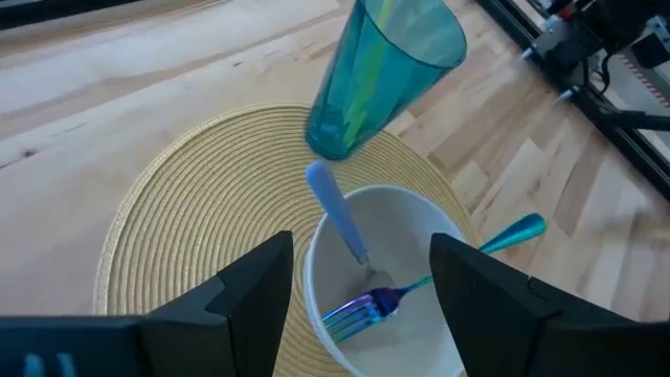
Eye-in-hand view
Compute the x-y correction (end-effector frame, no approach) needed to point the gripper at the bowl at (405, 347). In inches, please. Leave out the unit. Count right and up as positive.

(2.2, -7.9)

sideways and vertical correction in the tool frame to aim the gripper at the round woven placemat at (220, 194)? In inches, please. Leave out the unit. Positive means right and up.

(-4.9, -2.3)

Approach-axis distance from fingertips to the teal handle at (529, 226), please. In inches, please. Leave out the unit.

7.4

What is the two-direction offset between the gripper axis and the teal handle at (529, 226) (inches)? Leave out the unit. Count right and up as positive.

(6.6, -3.2)

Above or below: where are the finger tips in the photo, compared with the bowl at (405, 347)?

above

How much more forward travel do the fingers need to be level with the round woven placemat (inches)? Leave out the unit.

8.3

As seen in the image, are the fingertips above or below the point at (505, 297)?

above

